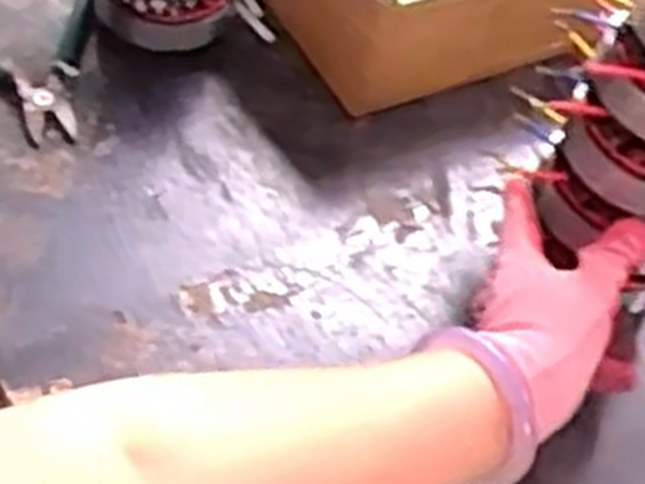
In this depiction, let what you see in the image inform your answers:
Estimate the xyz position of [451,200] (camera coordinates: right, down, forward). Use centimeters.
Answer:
(7.4, -2.4, 68.4)

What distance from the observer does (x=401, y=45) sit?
0.677m

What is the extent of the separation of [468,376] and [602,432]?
0.162 meters

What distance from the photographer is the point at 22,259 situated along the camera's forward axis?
60.7cm

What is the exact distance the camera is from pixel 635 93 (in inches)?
21.75

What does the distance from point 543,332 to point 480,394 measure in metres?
0.061

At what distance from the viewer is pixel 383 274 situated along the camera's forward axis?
0.648 metres

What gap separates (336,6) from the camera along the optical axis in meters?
0.665

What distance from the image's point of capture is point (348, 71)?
68.6cm

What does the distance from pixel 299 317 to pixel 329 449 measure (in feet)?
0.670

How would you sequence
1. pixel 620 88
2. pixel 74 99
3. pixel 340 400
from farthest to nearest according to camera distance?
pixel 74 99, pixel 620 88, pixel 340 400

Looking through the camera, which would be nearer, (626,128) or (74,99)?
(626,128)

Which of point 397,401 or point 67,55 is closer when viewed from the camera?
point 397,401

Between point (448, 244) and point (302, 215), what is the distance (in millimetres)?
84

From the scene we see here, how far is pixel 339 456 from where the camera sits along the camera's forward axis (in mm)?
415

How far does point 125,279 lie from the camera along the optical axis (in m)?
0.610

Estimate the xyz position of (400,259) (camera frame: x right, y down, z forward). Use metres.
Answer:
(0.043, 0.010, 0.655)

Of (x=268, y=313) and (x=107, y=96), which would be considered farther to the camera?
(x=107, y=96)

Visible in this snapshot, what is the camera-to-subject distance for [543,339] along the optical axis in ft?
1.669

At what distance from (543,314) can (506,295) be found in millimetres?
27

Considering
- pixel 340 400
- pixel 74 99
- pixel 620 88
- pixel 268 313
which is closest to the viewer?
pixel 340 400

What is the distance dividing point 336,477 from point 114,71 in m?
0.363

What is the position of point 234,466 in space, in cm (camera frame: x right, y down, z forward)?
(-2.9, 7.4, 39.0)
